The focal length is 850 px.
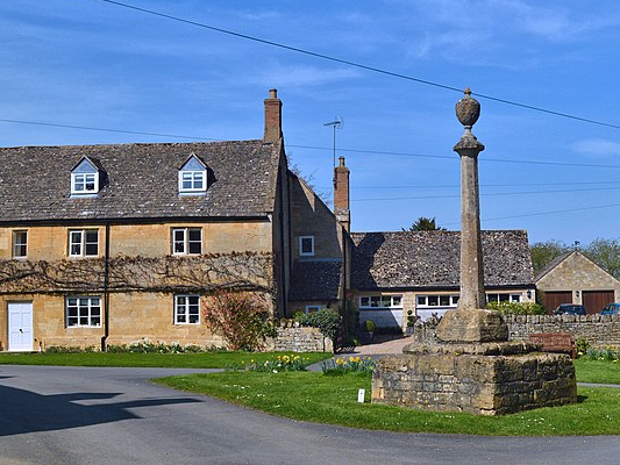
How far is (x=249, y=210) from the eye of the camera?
3835 centimetres

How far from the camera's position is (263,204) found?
38.4 meters

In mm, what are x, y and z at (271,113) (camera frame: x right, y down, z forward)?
(-1878, -5852, 41789)

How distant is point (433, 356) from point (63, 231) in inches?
1087

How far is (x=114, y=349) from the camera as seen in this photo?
37.8 meters

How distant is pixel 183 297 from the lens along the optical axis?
38.8 metres

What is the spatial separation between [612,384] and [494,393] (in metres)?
9.40

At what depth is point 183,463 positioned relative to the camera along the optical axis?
11.3 metres

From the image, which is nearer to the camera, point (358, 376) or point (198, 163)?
point (358, 376)

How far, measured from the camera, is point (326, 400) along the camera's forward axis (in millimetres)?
17260

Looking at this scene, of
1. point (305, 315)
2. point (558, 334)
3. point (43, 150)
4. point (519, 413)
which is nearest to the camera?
point (519, 413)

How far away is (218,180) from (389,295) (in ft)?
41.1

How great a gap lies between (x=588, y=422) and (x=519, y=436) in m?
1.69

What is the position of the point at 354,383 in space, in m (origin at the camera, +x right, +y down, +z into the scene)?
(1.05, 3.57, 20.08)

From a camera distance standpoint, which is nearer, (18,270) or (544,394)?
(544,394)

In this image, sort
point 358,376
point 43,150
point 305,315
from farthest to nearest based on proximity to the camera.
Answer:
point 43,150
point 305,315
point 358,376

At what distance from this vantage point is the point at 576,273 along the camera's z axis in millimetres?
54608

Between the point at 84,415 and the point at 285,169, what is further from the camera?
the point at 285,169

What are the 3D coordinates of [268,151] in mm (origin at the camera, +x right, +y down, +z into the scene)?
(-2023, -3917, 41251)

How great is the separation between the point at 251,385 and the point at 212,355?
14.2 meters

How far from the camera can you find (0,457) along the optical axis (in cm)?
1156

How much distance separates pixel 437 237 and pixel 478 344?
3499 cm

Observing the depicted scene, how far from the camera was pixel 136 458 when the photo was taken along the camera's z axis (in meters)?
11.6
